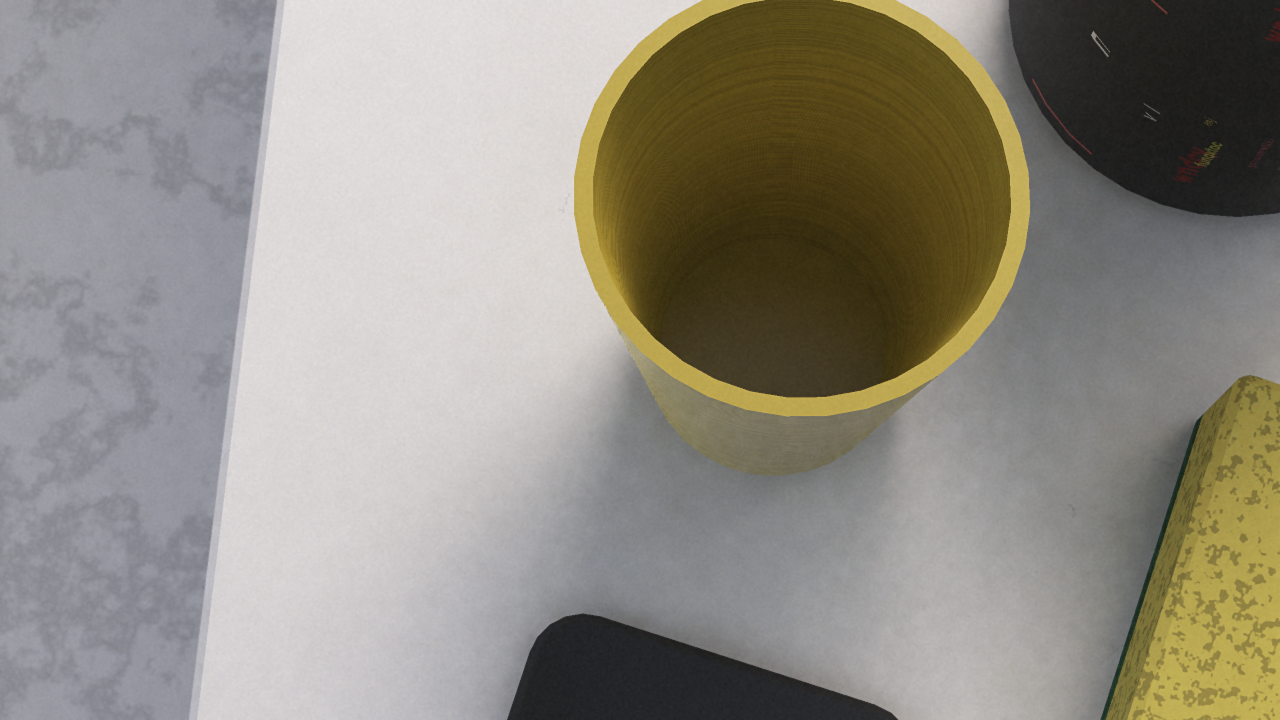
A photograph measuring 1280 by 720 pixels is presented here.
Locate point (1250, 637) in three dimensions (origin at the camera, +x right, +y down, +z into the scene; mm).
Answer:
(110, 50, 449)

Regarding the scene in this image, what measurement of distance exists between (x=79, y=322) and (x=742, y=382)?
2.786ft

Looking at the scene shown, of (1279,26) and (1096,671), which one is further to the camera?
(1096,671)

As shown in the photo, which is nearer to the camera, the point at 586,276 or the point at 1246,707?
the point at 1246,707

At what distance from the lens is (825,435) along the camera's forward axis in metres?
0.421

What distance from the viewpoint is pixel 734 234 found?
0.495 meters

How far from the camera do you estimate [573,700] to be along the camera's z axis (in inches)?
18.73

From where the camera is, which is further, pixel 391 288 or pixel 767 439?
pixel 391 288

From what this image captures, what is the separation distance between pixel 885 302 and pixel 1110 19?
0.077m

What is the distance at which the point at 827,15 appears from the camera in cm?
40.9

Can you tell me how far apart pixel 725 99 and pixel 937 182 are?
4.0 centimetres

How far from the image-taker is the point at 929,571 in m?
0.489

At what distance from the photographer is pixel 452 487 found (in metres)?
0.494

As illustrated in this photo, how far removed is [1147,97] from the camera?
0.456 m

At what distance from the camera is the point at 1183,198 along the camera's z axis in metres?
0.493

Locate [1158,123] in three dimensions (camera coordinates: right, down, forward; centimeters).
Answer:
(9.6, -4.4, 46.3)

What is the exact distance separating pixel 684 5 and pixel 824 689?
0.144 meters
